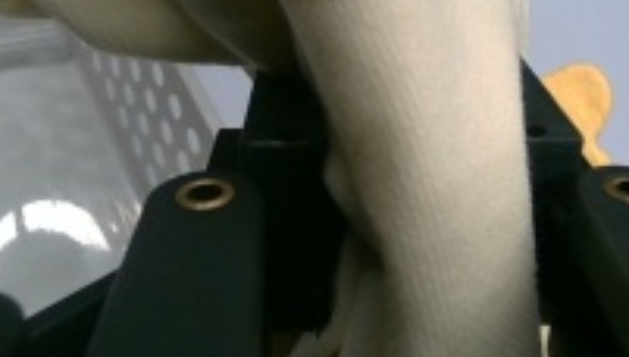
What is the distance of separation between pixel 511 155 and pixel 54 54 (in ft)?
0.920

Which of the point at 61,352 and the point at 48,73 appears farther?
the point at 48,73

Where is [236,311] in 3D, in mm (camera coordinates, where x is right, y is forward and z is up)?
(-7, 63, -12)

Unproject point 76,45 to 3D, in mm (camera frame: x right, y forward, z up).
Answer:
(-107, 310, 61)

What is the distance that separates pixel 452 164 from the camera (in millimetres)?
76

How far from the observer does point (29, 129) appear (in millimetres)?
294

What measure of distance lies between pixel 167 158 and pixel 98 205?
4.7 centimetres

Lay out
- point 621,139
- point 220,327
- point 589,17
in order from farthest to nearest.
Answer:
1. point 589,17
2. point 621,139
3. point 220,327

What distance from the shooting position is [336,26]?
7.7 centimetres

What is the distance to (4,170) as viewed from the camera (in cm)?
28.3

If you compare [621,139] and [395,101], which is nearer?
[395,101]

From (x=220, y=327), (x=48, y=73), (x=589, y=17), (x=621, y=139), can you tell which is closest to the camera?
(x=220, y=327)

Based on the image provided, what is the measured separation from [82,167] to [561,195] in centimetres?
24.5

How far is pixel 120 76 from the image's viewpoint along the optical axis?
277 millimetres

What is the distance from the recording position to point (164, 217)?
0.252 feet

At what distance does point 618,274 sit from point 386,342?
0.091 ft

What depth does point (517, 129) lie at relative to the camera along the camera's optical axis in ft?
0.267

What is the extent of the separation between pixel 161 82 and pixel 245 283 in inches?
7.53

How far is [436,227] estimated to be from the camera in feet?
0.252

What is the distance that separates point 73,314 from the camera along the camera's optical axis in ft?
0.241

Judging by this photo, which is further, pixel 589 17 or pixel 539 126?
pixel 589 17

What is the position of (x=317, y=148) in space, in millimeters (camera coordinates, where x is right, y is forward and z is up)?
(1, 88, 4)
